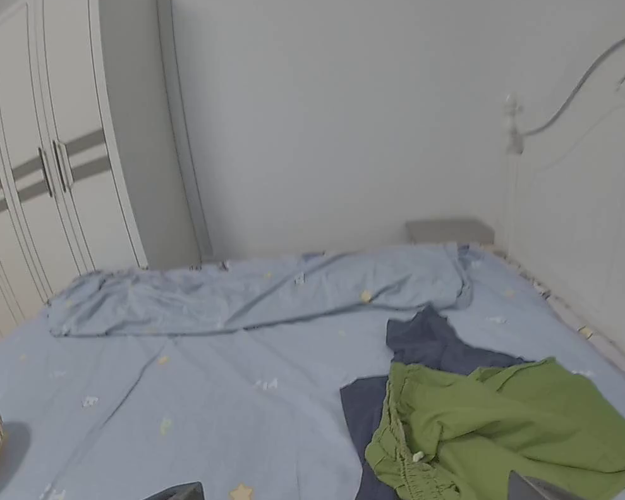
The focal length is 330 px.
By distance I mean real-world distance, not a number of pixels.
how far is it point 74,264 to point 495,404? about 1872mm
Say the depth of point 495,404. about 381mm
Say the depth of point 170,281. about 1144mm
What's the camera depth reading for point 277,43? about 1584mm
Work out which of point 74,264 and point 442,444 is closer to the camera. point 442,444
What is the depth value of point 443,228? about 1553mm
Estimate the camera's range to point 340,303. about 832mm
